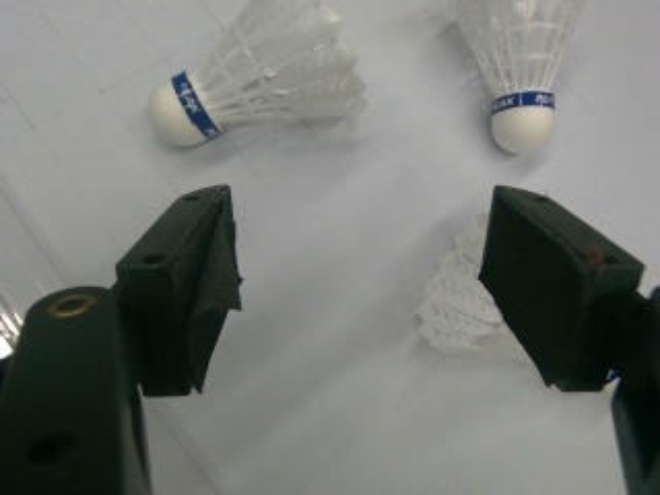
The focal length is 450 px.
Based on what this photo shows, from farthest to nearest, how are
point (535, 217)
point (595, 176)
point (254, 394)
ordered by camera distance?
point (595, 176) > point (254, 394) > point (535, 217)

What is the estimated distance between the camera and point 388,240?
18.6cm

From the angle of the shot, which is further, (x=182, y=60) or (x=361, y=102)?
(x=182, y=60)

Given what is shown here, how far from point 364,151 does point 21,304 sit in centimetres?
14.5

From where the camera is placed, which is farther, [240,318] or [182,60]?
[182,60]

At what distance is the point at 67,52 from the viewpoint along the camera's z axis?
195mm

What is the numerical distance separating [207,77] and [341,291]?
0.096 metres

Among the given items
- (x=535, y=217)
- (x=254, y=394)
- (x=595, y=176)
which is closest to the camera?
(x=535, y=217)

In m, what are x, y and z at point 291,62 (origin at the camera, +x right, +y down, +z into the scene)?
(-0.013, -0.064, 0.155)

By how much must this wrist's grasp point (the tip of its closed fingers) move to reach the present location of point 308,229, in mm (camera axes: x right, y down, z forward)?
(-16, -3, 76)

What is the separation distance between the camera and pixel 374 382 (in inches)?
6.64

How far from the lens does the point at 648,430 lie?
65mm

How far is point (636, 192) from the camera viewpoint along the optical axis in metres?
0.206

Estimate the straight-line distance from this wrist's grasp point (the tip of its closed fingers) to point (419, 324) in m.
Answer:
0.083

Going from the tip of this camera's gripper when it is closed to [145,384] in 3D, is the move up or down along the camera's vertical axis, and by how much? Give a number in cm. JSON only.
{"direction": "down", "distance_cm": 2.9}

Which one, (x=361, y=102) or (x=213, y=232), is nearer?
(x=213, y=232)

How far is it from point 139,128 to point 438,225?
0.132m

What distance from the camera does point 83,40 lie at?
0.649 ft

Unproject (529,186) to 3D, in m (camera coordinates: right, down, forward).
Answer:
(0.090, -0.028, 0.201)

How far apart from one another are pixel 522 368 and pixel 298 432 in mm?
91

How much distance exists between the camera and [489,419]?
0.555 feet

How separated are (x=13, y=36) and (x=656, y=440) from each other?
256mm

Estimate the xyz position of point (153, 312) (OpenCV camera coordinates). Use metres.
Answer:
(-0.030, 0.011, 0.077)

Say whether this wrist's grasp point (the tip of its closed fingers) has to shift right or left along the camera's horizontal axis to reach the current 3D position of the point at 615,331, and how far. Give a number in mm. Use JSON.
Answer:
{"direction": "right", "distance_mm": 43}

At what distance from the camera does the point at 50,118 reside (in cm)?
18.5

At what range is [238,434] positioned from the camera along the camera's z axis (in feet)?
0.519
